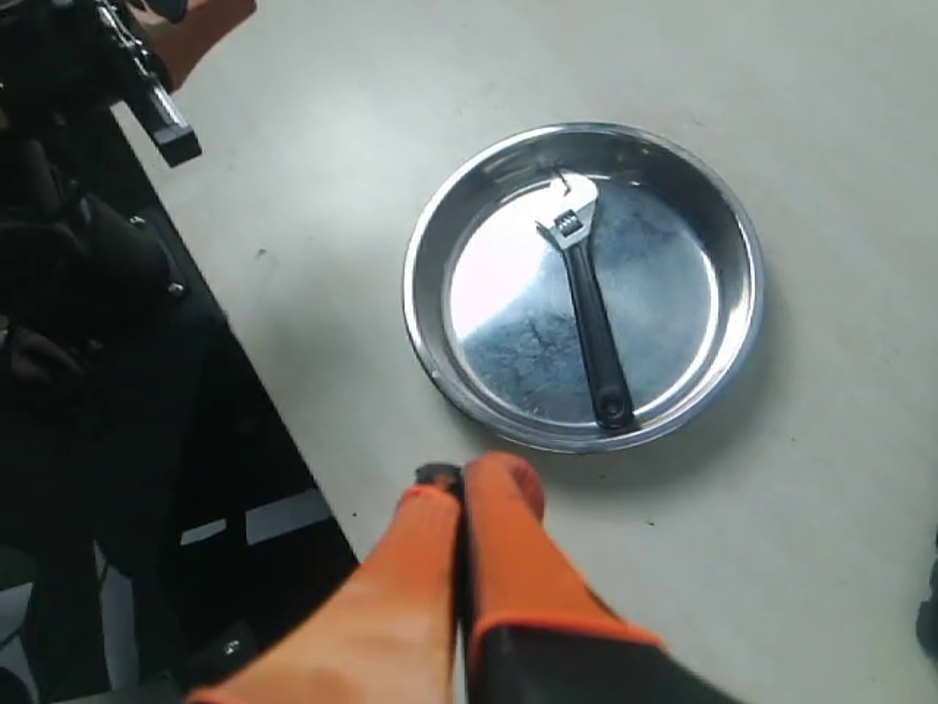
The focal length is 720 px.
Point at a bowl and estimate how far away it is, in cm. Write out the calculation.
Position in the image: (427, 354)
Edges: (451, 176), (713, 399)
Size in the image = sqrt((713 - 451)^2 + (399 - 176)^2) = 344 px
Actual size ≈ 23.8 cm
Distance from the camera = focal length * actual size / size in the image = 720 * 23.8 / 344 = 49.8 cm
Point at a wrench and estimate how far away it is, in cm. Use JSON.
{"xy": [586, 308], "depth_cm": 48.9}
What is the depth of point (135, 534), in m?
0.502
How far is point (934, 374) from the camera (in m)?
0.455
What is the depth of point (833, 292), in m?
0.484
